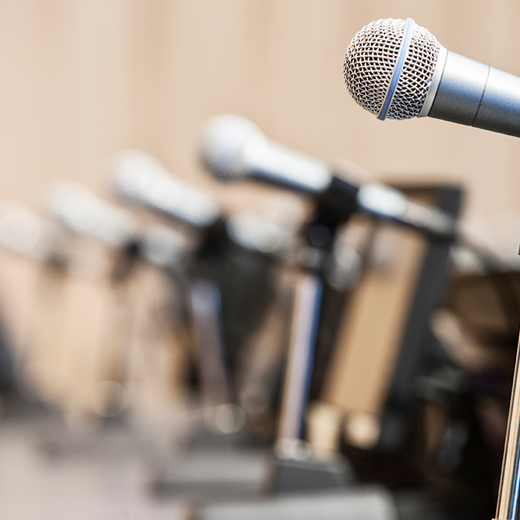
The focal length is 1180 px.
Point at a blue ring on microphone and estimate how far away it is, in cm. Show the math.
Position in the image: (397, 68)
Endpoints: (381, 120), (412, 19)
Size in pixels = sqrt((412 - 381)^2 + (120 - 19)^2) = 106 px
Real size ≈ 5.1 cm
Distance = focal length * real size / size in pixels = 1180 * 5.1 / 106 = 56.8 cm
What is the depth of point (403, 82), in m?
0.565
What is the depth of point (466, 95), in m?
0.567
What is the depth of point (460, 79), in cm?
56.7
